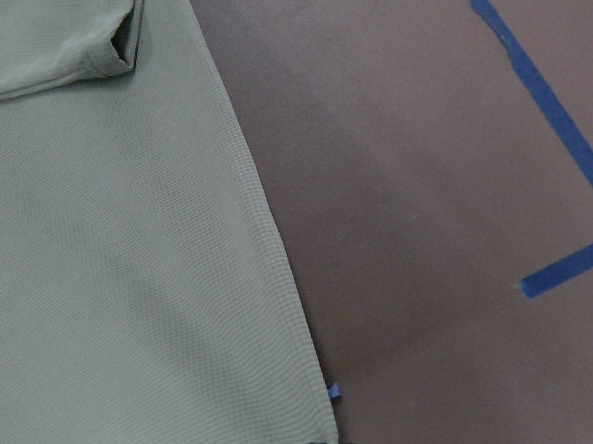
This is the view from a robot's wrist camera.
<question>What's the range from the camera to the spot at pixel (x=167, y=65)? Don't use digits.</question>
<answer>twenty-seven centimetres</answer>
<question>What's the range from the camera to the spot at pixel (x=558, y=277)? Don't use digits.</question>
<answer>twenty-two centimetres</answer>
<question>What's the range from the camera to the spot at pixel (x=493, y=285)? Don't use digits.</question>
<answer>twenty-three centimetres</answer>
